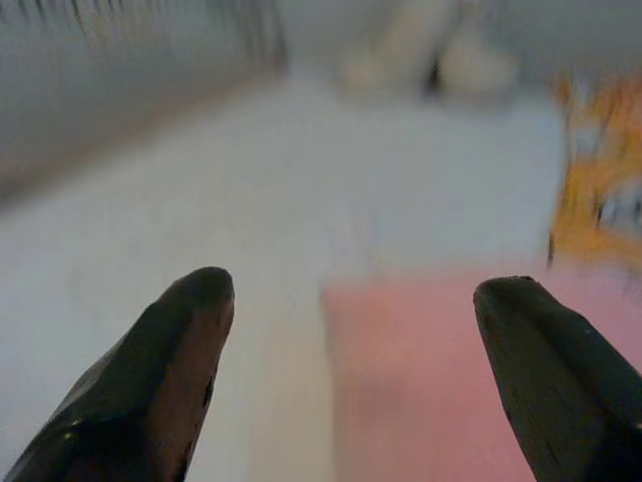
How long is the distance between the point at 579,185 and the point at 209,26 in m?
0.927

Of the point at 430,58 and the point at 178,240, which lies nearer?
the point at 178,240

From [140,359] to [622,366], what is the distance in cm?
7.5

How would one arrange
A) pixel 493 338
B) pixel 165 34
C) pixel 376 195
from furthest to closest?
pixel 165 34 → pixel 376 195 → pixel 493 338

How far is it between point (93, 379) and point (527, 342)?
0.247 feet

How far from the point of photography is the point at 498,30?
105.8cm

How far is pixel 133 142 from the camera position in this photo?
872 millimetres

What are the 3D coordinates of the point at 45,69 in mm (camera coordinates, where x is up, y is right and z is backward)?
(311, -503, -734)

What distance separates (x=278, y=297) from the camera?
471 millimetres

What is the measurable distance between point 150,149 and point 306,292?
566mm

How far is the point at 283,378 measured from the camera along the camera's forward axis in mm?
383

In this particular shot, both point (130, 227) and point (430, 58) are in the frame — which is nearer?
point (130, 227)

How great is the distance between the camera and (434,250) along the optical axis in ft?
1.760

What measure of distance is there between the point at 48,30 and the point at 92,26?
8.9cm

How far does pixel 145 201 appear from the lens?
0.678 metres

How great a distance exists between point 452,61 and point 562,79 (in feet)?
1.048

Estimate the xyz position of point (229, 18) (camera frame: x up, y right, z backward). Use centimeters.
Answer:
(60.6, -26.1, -110.5)

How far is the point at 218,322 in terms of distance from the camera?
0.095m

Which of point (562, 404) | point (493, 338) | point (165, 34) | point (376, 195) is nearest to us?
point (562, 404)

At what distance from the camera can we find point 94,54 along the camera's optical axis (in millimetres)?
808

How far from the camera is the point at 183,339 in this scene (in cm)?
7.0

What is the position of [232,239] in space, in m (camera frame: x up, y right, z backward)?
(0.005, -0.131, -0.576)

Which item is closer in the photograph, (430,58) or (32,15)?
(32,15)
